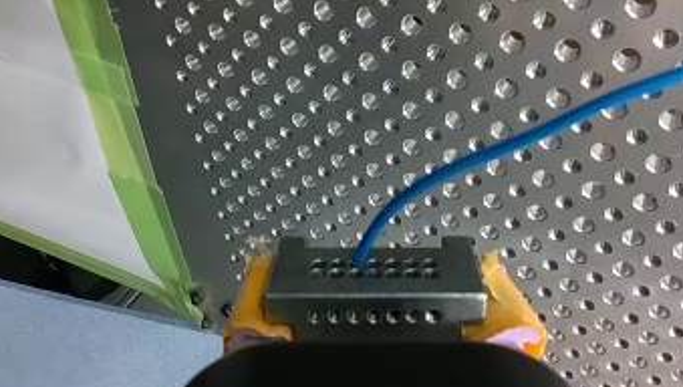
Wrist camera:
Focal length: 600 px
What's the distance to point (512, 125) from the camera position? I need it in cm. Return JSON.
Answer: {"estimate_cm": 24.7}
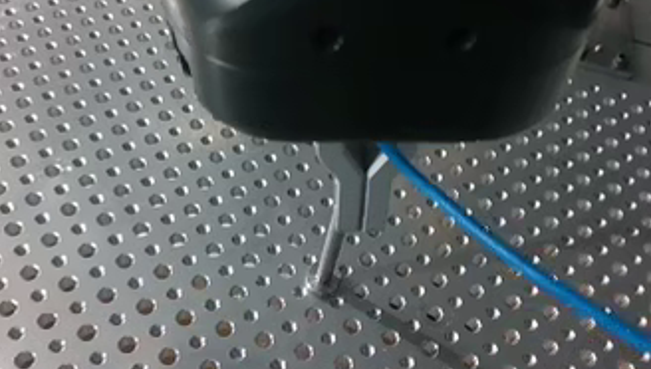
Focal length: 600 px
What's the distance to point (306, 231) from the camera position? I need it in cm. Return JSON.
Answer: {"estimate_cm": 33.3}
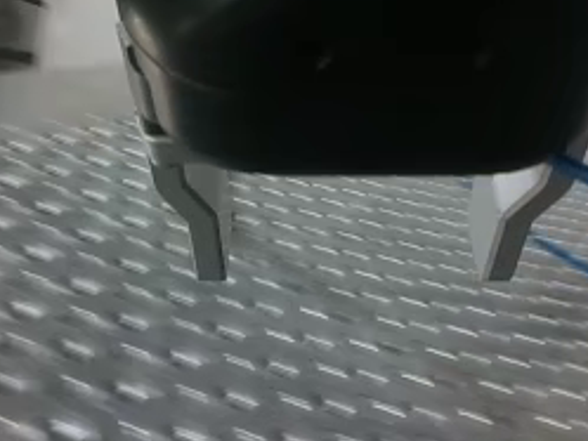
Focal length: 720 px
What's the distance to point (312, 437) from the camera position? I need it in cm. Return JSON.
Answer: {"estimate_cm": 18.4}
